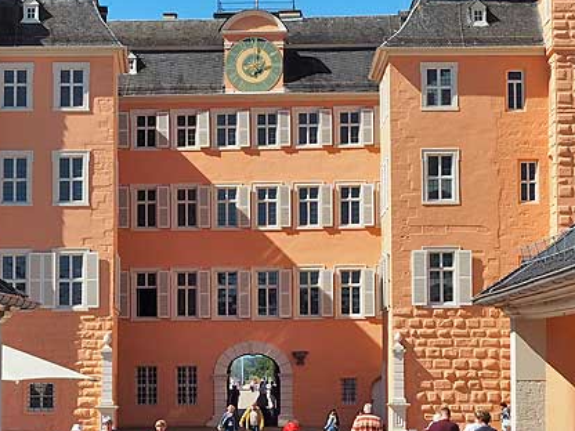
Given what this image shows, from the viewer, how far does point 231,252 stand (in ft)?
171

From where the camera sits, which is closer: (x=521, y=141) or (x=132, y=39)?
(x=521, y=141)

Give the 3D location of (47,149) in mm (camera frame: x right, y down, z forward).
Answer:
(-6350, -1743, 48771)

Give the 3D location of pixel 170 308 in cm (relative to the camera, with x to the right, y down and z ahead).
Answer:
(-331, 264, 5218)

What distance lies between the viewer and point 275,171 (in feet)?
171

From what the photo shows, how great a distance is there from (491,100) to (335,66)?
6.69 meters

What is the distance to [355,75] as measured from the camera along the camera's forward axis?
52.8 metres

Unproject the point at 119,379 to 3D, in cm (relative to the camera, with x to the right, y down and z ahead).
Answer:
(-470, 459, 5172)

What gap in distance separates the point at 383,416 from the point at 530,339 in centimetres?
3058

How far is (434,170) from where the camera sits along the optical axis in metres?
47.9

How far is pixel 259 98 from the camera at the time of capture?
52.1 meters

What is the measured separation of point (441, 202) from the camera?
4777cm

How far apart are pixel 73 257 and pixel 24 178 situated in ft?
8.09

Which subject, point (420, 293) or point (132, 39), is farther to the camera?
point (132, 39)

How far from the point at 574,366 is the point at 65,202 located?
3006 cm

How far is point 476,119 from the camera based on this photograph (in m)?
47.8

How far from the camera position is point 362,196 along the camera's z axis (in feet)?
170

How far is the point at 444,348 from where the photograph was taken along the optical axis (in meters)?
47.2

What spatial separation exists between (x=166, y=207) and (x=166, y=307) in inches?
112

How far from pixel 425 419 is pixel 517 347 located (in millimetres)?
26917
